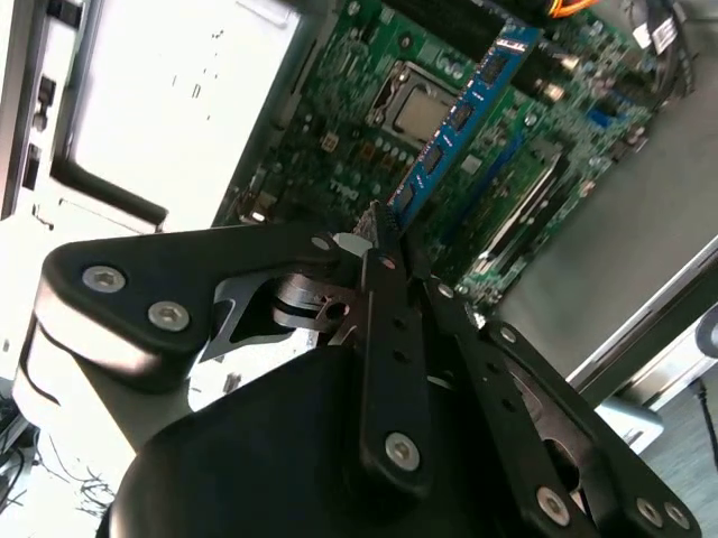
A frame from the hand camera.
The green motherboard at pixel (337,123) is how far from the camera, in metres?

around 0.349 m

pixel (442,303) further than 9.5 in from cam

no

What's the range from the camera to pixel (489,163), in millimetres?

around 362 mm

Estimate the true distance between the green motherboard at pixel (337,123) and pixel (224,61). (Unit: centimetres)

around 15.9 cm

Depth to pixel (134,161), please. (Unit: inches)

around 8.7 in

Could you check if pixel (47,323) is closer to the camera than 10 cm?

yes

